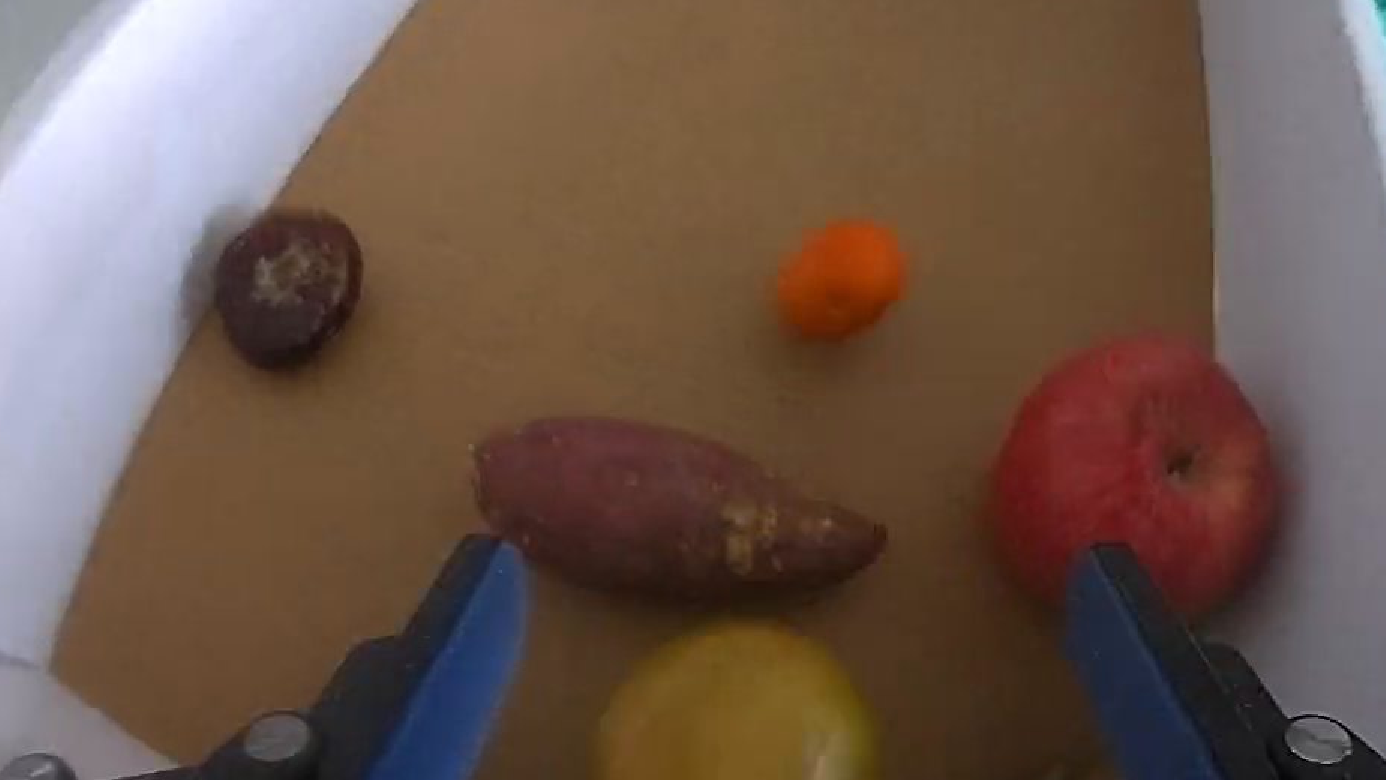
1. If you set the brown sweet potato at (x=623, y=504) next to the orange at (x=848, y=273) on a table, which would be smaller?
the orange
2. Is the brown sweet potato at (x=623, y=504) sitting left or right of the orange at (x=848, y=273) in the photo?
left
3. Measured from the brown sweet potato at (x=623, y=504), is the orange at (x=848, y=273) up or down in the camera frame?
up
